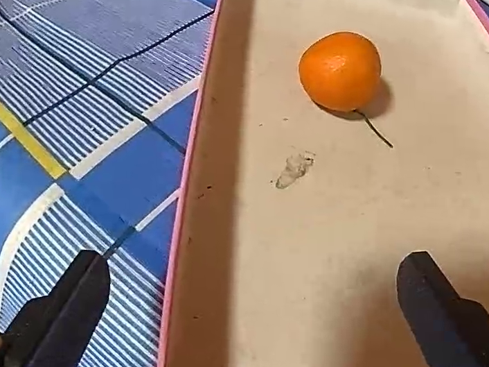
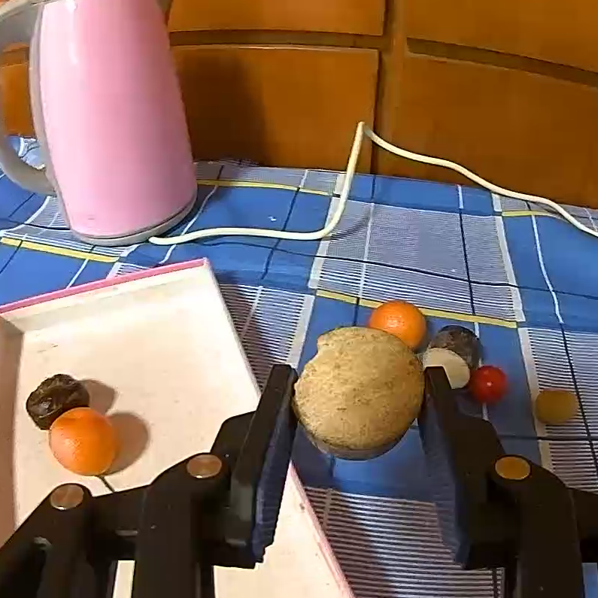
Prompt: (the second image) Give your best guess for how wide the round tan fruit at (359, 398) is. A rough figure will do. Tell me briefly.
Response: 3 cm, roughly.

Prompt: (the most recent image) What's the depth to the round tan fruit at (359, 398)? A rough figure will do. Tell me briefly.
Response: Roughly 10 cm.

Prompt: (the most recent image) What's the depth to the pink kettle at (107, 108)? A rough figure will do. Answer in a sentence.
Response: It's about 32 cm away.

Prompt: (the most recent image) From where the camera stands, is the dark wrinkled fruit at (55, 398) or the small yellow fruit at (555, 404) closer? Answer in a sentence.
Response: I'd say the dark wrinkled fruit.

